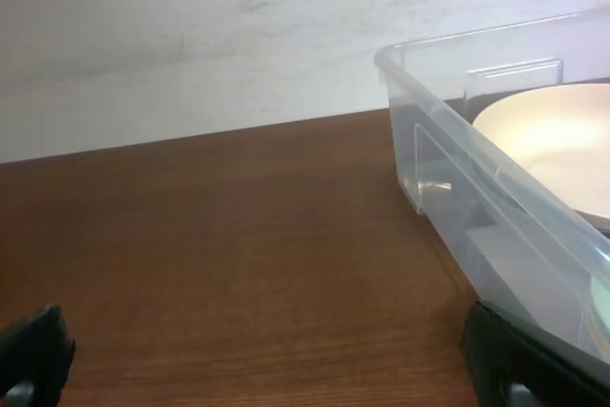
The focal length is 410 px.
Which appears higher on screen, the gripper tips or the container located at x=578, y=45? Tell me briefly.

In the photo, the container located at x=578, y=45 appears higher than the gripper tips.

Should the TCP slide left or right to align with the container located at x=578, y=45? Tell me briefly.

I'm going with right.

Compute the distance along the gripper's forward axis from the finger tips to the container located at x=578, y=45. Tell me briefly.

Looks like 0.335 m.

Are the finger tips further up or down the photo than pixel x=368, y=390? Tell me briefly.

The finger tips are further up in the photo.

